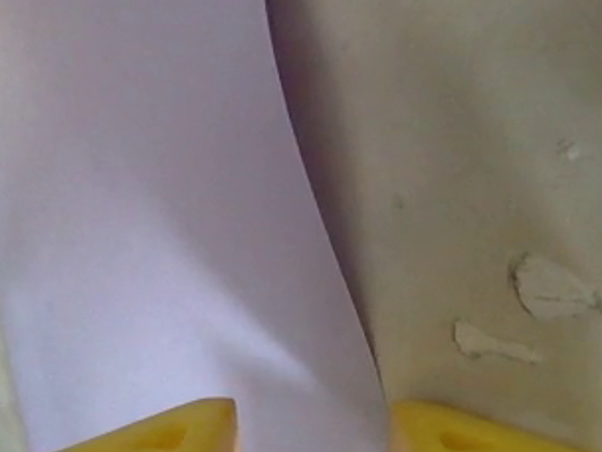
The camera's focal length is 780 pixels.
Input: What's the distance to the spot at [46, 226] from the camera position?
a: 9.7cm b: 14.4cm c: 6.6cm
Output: b
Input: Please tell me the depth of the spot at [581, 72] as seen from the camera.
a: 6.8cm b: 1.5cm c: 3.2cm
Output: a
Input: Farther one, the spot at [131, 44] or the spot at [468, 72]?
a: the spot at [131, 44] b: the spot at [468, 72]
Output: a
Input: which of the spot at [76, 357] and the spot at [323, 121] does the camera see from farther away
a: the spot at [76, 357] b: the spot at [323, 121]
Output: a
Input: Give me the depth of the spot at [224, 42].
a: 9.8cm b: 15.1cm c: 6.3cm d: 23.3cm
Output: a
